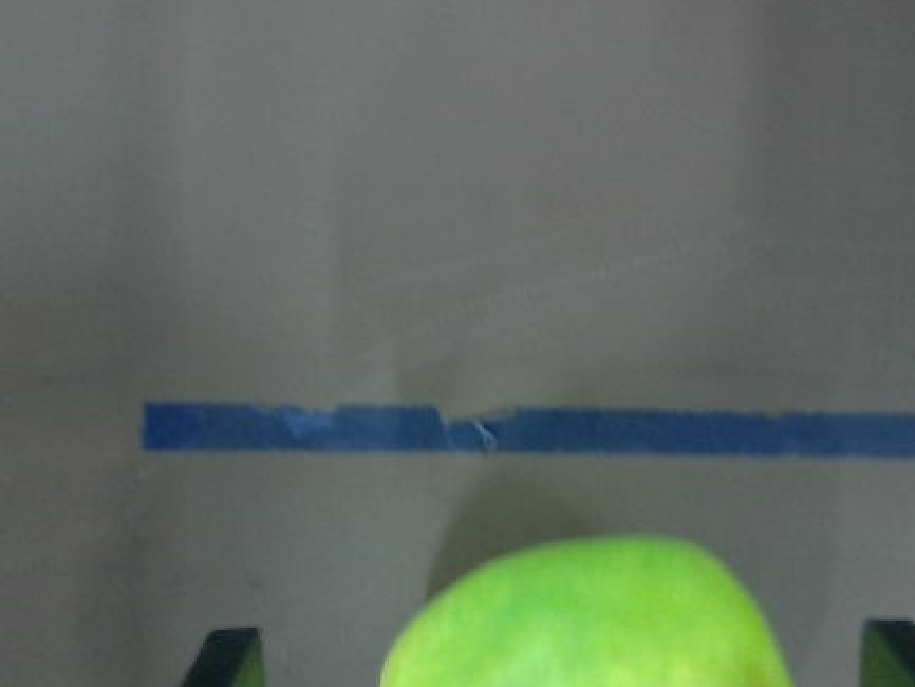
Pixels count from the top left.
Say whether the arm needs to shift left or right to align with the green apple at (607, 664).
I'm going with right.

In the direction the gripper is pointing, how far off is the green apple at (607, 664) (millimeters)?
About 14 millimeters along the axis.

